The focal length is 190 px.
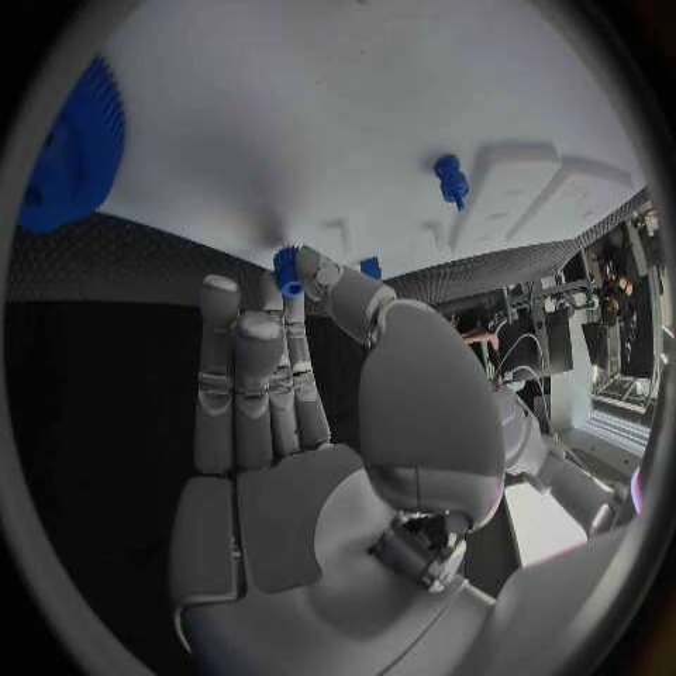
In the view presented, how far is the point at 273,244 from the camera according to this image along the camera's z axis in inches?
4.81

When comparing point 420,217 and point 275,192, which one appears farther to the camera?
point 420,217

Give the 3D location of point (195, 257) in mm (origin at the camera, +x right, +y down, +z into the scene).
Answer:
(-102, -48, 114)

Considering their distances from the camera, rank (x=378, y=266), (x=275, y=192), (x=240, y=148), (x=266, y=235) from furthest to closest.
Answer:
(x=378, y=266) → (x=266, y=235) → (x=275, y=192) → (x=240, y=148)

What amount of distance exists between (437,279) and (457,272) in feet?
0.122

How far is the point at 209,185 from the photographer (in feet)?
0.206

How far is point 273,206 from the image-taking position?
89mm

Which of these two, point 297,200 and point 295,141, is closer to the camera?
point 295,141

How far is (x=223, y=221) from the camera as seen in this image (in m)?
0.088

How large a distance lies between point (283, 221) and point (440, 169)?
8.8cm

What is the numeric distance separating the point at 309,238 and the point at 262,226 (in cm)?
3.5

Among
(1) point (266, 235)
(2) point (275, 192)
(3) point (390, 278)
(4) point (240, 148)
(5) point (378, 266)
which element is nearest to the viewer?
(4) point (240, 148)

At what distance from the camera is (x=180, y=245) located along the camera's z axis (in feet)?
0.318

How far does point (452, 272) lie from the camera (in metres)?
0.264

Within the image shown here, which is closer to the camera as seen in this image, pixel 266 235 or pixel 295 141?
pixel 295 141

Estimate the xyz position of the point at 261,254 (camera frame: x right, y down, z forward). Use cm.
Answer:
(-5.3, -5.0, 13.1)

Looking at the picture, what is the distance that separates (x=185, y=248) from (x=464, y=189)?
167mm

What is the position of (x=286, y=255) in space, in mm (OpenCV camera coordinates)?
(-27, -39, 106)

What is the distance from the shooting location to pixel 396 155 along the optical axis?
0.067 m

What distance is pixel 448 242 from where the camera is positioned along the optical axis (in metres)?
0.157

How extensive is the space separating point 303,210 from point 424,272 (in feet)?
0.691

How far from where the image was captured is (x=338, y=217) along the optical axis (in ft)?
0.358

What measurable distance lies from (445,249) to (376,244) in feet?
0.284
